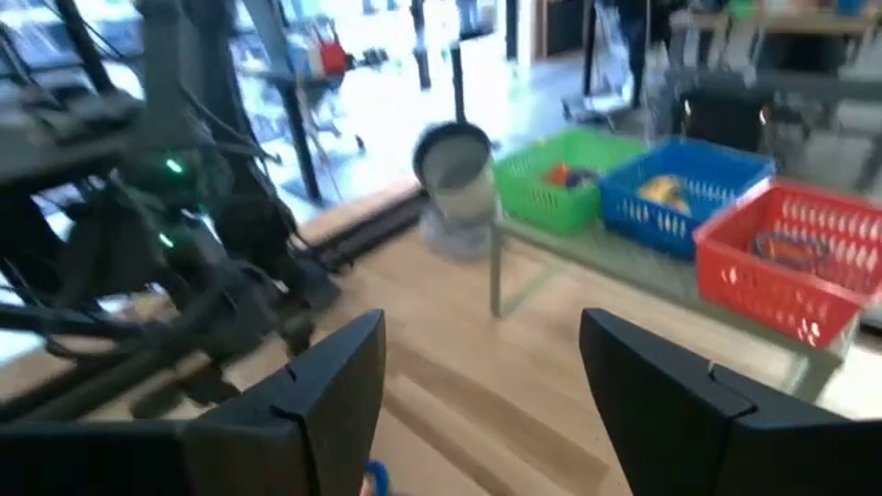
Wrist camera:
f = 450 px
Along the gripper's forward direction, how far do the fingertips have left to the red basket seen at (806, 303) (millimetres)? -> 169 mm
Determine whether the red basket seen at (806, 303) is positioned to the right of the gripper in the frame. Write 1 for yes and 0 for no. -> 1
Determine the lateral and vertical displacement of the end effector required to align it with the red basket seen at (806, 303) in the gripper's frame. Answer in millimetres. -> right 229 mm; down 84 mm
